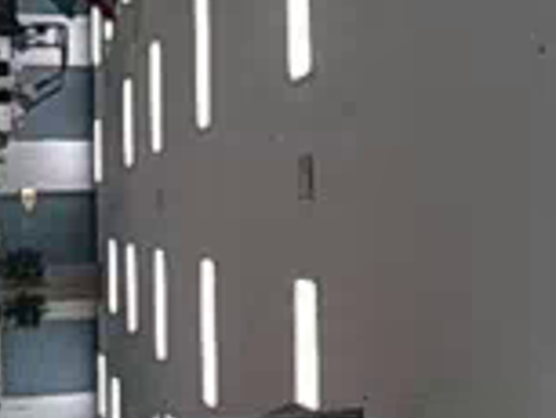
the spot at pixel (466, 67) observed depth: 2.90 m.
the spot at pixel (474, 278) observed depth: 2.88 m.
the spot at pixel (81, 281) observed depth: 15.11 m.
the spot at pixel (256, 92) observed depth: 5.45 m.
the spot at pixel (383, 1) observed depth: 3.55 m.
